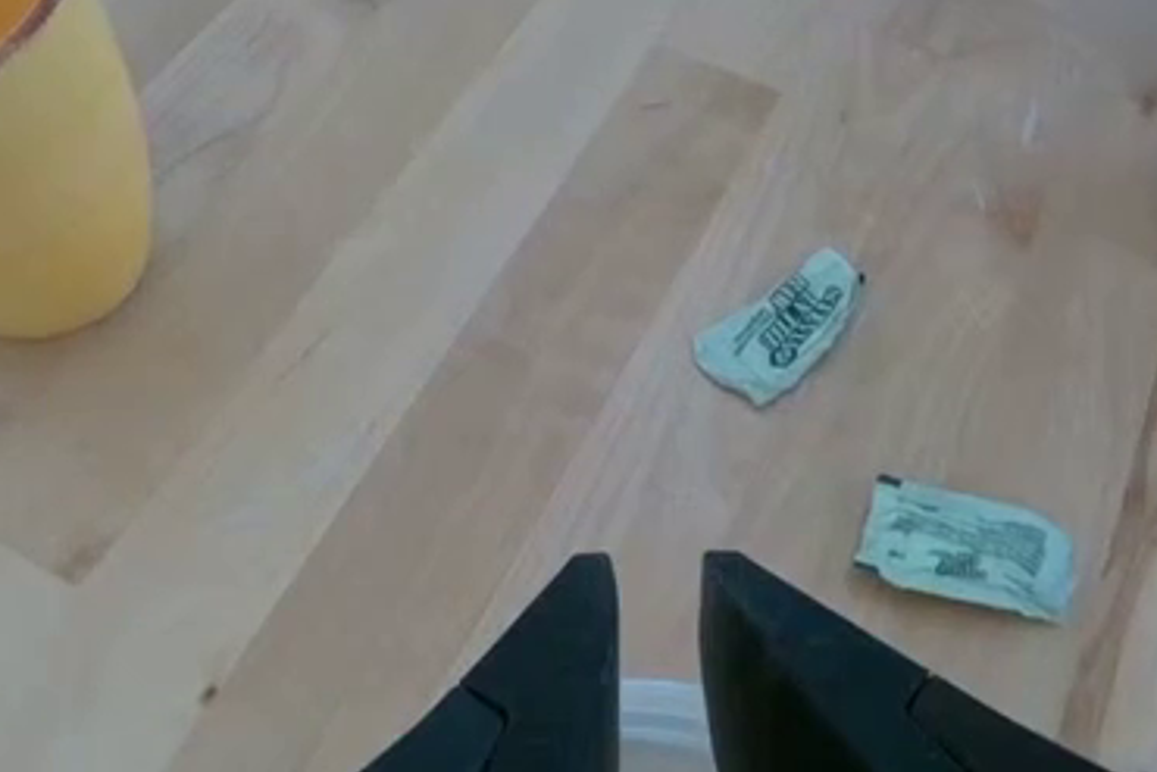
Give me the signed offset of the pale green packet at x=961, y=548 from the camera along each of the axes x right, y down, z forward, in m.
[0.105, 0.037, 0.262]

